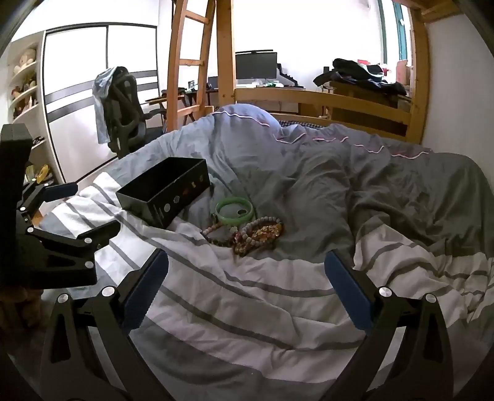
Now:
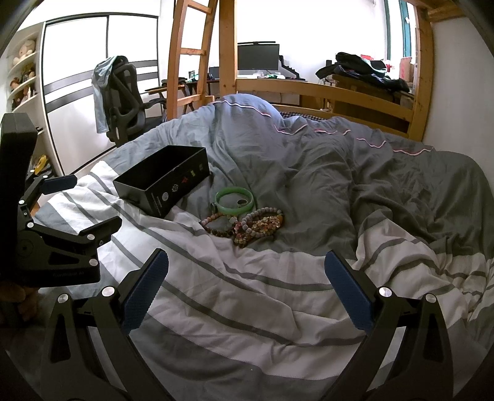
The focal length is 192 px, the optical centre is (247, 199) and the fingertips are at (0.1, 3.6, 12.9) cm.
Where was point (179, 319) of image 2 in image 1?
[181, 326]
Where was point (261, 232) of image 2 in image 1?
[261, 240]
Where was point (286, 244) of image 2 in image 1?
[285, 252]
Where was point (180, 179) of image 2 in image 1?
[181, 191]
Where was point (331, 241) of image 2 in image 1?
[328, 249]
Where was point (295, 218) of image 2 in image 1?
[293, 227]
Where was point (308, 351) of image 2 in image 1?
[308, 355]
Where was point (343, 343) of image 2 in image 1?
[341, 347]
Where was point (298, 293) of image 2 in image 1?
[297, 299]
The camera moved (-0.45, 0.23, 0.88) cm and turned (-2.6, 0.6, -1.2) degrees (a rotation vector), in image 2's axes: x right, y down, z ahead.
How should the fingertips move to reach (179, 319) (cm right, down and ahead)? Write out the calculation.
Same point in image 1: (181, 326)
Lens distortion: too large to triangulate
Depth by eye ≈ 18.3 cm
Right of the camera ≈ -8.0 cm
Down from the camera ≈ 14.2 cm
From the fingertips = (right, down, depth) − fingertips = (-8.0, 14.2, 18.3) − (0.1, 3.6, 12.9) = (-8.1, 10.6, 5.4) cm
Between the fingers? no
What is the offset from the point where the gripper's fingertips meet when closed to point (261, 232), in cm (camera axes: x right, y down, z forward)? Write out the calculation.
Same point in image 1: (261, 240)
Lens distortion: small
Without the rotation = (261, 240) rotated by (2.6, -0.6, 1.2) degrees = (258, 231)
Disparity in x = 258 − 261 = -3 px, too small to triangulate
Depth by eye ≈ 29.5 cm
Right of the camera ≈ 2.3 cm
Down from the camera ≈ 5.1 cm
From the fingertips = (right, down, depth) − fingertips = (2.3, 5.1, 29.5) − (0.1, 3.6, 12.9) = (2.2, 1.5, 16.6) cm
Between the fingers? no
